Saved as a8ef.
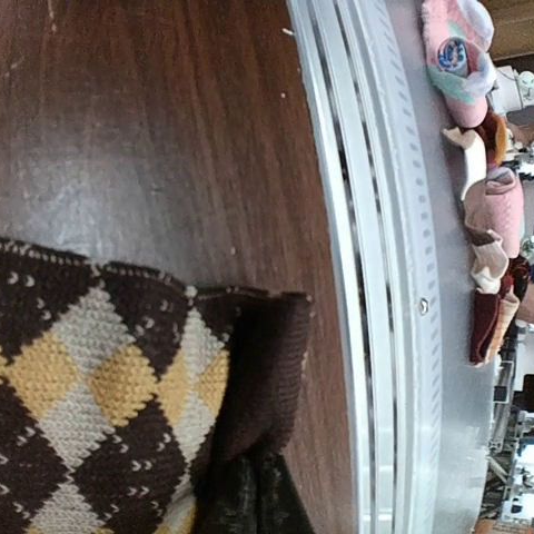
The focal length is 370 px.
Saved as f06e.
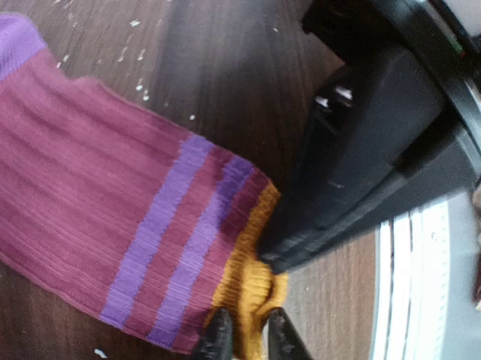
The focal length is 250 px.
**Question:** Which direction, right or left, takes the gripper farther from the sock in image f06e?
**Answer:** right

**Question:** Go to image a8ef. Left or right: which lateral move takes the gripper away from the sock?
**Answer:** left

